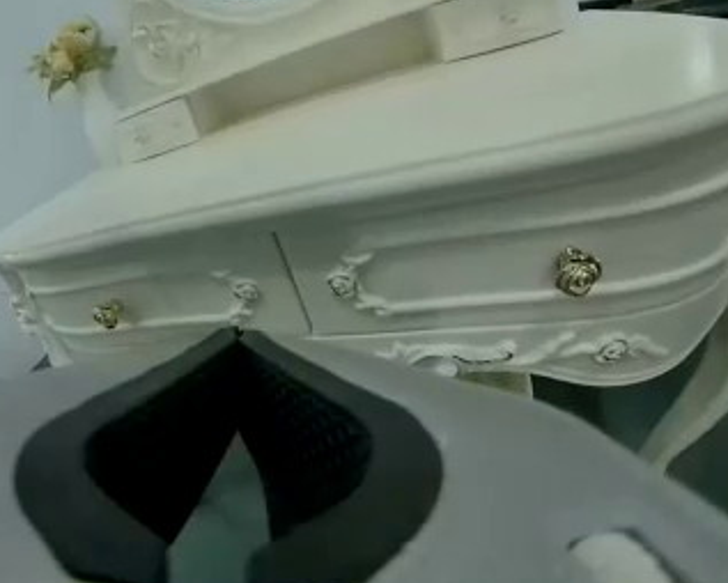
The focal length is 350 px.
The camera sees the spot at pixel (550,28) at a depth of 36 cm.
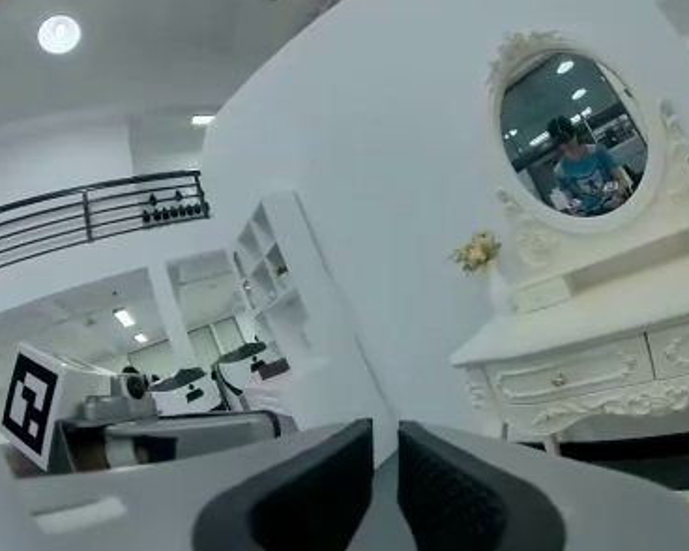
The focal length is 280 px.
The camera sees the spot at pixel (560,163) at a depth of 73 cm.
